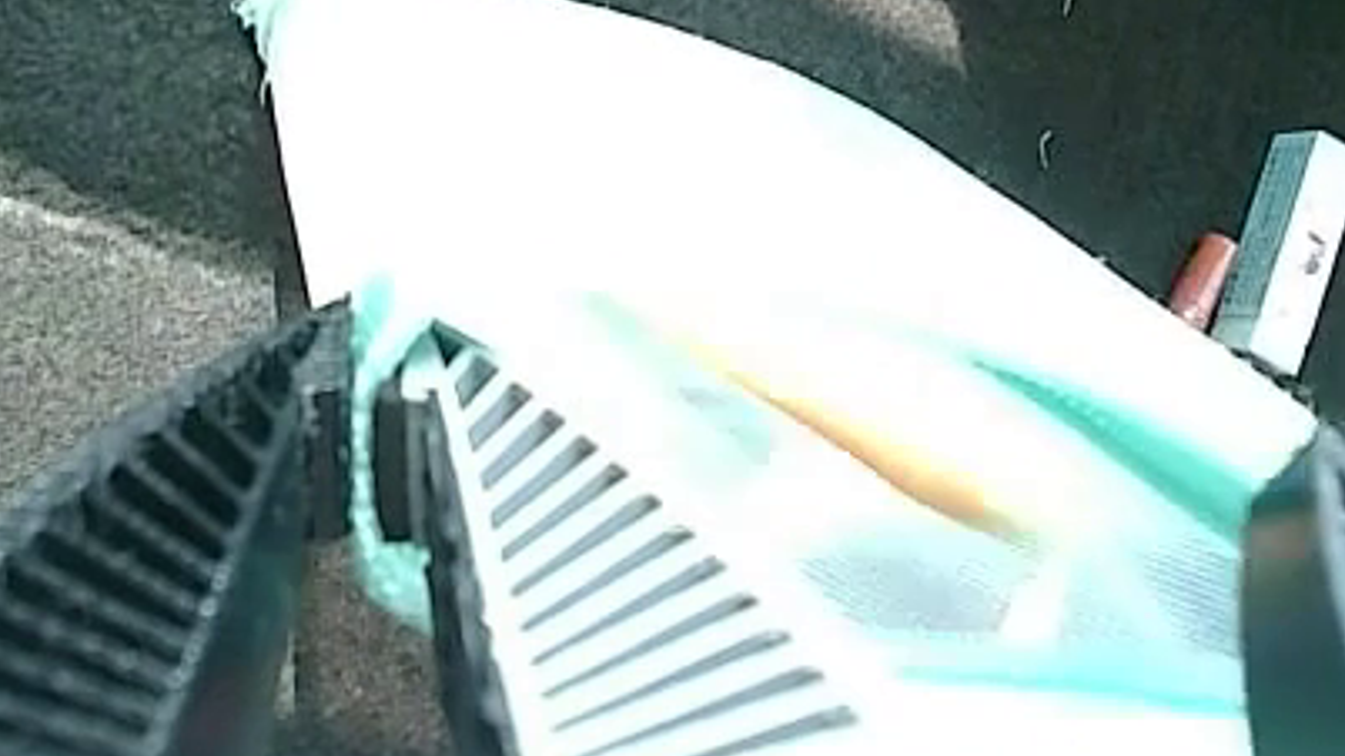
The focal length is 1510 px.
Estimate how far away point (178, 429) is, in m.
0.118
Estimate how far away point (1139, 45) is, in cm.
35.7
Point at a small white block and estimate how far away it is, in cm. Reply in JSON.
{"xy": [1296, 242], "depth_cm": 35.7}
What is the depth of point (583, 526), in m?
0.102
